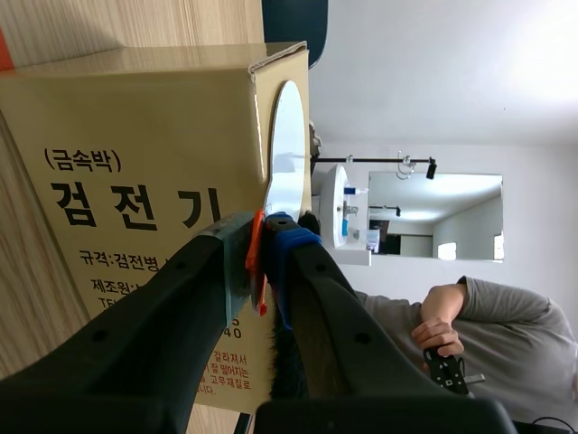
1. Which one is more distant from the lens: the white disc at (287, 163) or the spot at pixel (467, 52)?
It would be the spot at pixel (467, 52).
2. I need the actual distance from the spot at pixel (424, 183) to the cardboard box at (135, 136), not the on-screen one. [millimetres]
2725 mm
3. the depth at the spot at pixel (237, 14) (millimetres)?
368 mm from the camera.
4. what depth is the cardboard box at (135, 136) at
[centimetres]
That's 12.3 cm.
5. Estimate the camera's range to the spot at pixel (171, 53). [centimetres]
That's 15.8 cm.
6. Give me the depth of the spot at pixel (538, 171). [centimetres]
That's 227.6 cm.
